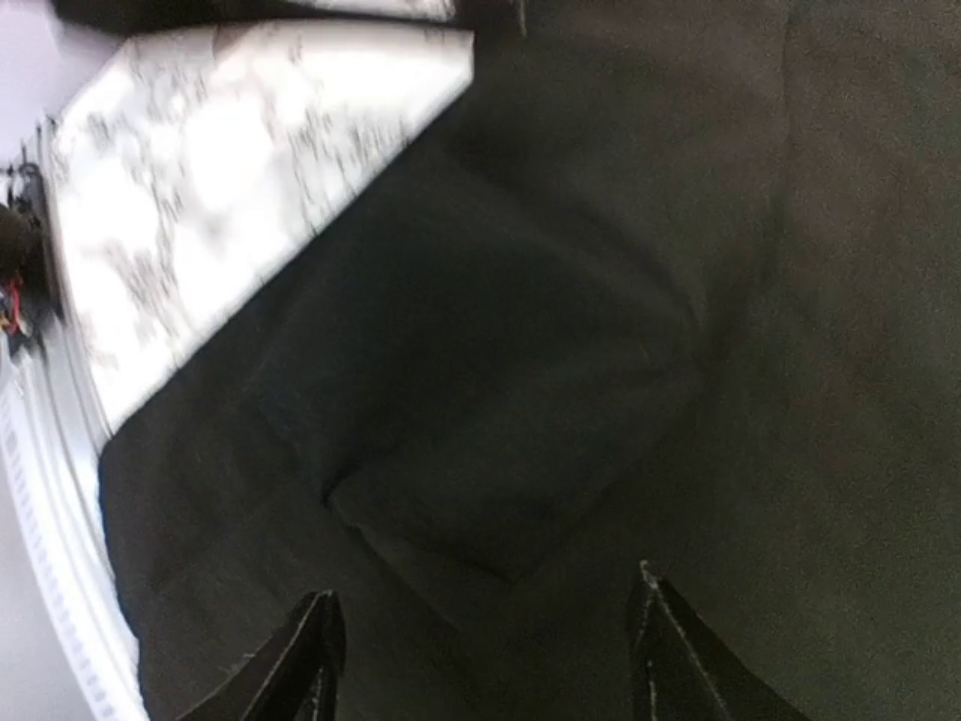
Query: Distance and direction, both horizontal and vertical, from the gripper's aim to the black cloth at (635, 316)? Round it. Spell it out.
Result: Right by six centimetres, up by two centimetres
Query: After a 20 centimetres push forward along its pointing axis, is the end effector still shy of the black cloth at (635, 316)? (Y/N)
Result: N
